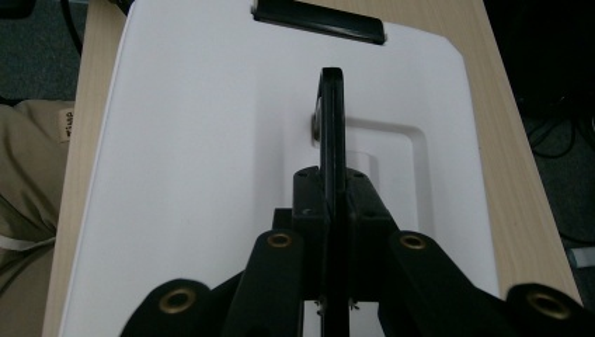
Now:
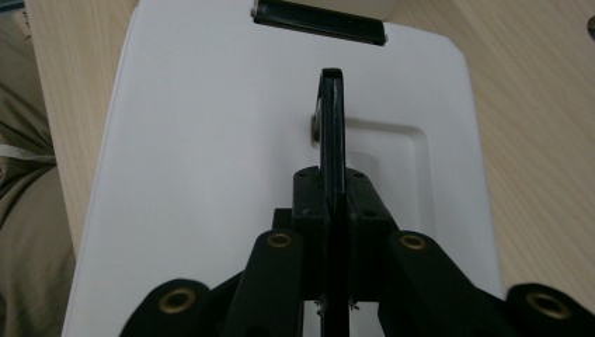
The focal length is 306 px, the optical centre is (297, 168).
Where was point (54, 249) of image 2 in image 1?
out of view
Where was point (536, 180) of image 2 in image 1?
out of view
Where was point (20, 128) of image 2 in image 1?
[27, 215]
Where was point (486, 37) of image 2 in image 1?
hidden
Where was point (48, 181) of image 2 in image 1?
[35, 276]
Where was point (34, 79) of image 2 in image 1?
[55, 175]
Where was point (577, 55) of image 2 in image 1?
out of view
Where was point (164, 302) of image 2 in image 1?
on the gripper
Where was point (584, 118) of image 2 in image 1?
out of view
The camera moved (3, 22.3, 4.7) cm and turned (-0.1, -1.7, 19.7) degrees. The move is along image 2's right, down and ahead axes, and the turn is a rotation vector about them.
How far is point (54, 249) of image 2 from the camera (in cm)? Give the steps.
Match in image 1: out of view, so can't triangulate
Estimated depth ≈ 29.6 cm
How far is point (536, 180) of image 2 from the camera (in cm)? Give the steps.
Match in image 1: out of view, so can't triangulate
Estimated depth ≈ 25.0 cm
